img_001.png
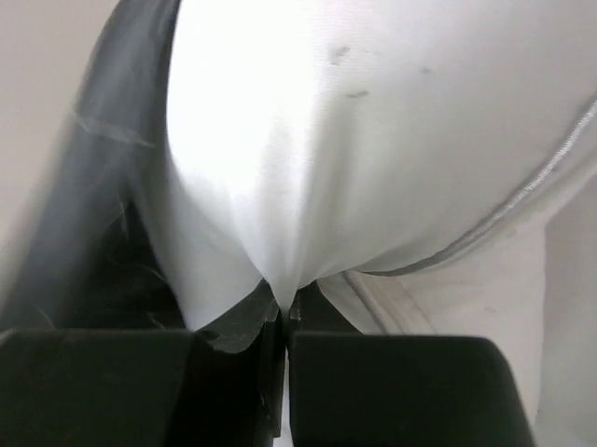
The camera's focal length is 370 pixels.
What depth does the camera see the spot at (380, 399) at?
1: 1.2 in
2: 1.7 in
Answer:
1
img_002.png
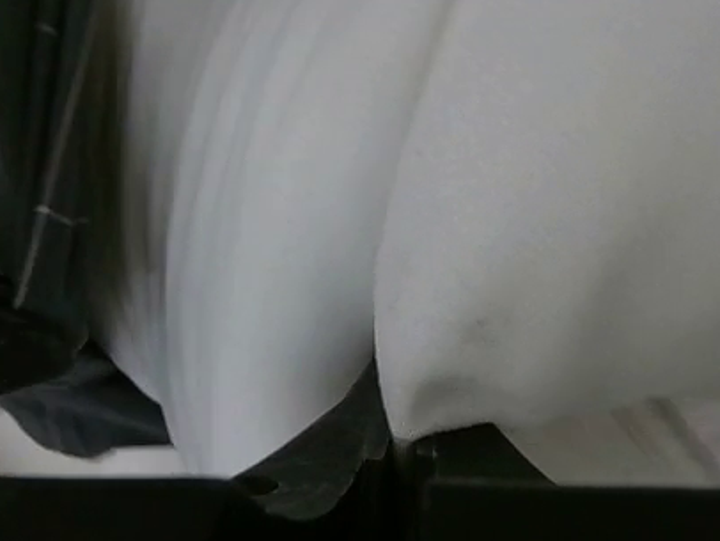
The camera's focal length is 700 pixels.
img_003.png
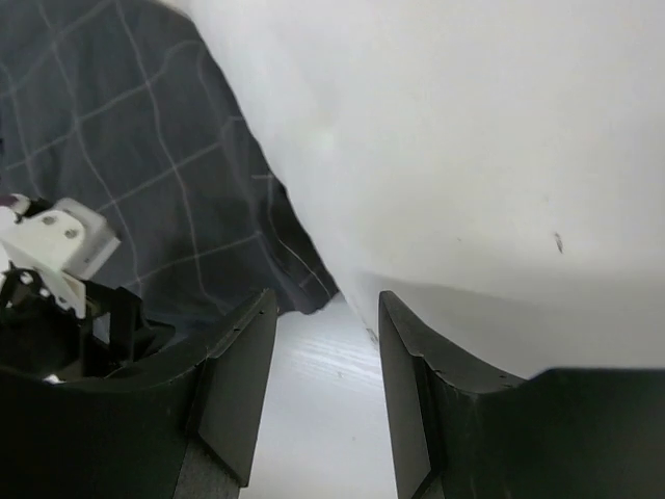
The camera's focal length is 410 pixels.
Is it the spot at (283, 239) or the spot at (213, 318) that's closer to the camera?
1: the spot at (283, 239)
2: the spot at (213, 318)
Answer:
1
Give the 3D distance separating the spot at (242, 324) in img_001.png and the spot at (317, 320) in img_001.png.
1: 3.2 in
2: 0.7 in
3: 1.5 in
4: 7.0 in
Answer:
2
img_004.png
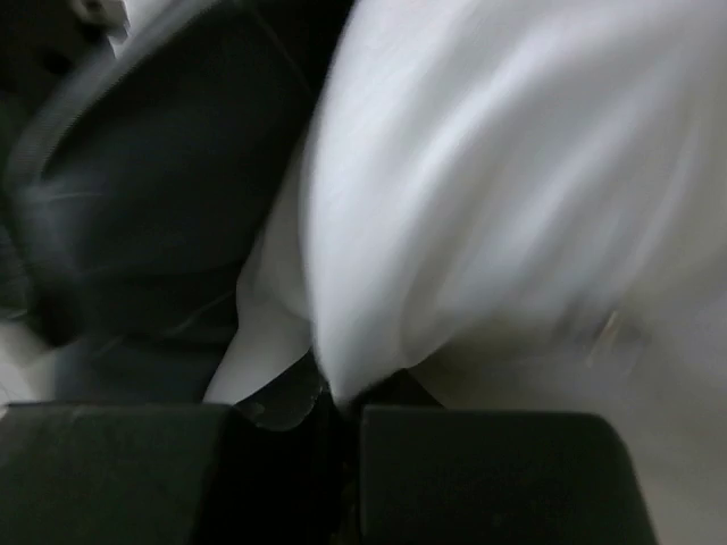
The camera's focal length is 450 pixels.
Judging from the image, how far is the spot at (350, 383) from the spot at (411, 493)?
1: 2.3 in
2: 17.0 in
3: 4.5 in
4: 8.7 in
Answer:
1
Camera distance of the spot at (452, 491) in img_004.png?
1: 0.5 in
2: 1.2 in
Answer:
2
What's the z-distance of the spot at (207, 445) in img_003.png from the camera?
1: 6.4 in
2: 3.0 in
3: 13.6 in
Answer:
2
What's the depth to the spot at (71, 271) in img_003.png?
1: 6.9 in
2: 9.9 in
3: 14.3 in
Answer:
2
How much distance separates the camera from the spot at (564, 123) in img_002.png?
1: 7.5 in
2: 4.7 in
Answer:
2
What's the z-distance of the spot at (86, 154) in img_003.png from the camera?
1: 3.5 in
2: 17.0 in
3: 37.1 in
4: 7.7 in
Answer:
2
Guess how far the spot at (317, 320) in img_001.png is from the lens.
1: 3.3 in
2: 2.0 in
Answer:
1
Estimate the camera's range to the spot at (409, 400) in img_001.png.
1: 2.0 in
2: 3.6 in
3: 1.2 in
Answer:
3
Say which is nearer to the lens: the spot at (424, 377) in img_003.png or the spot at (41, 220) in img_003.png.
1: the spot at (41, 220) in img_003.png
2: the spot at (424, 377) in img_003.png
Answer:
2
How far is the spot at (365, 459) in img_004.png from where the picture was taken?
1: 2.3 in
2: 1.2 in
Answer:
2
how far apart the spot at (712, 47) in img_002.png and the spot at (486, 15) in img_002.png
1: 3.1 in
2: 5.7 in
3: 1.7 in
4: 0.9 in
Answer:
3
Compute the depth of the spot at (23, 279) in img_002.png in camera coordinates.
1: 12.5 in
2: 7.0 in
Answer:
2
